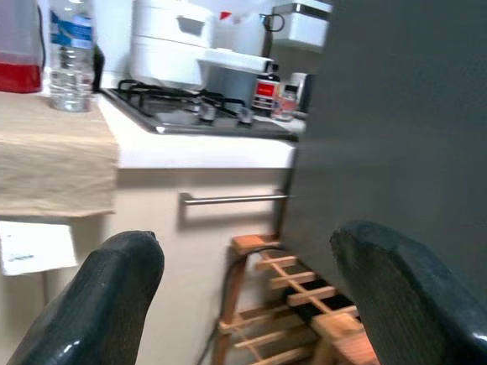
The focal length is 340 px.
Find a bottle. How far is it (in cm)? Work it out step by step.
Location: (71, 16)
Opposite edges: (51, 55), (92, 55)
Span in pixels = 92 - 51 = 41 px
Real span: about 5.9 cm
Depth = focal length * real span / span in pixels = 340 * 5.9 / 41 = 48.9 cm
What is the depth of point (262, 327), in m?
0.676
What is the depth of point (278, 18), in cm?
102.6
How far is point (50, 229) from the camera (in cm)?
40.8
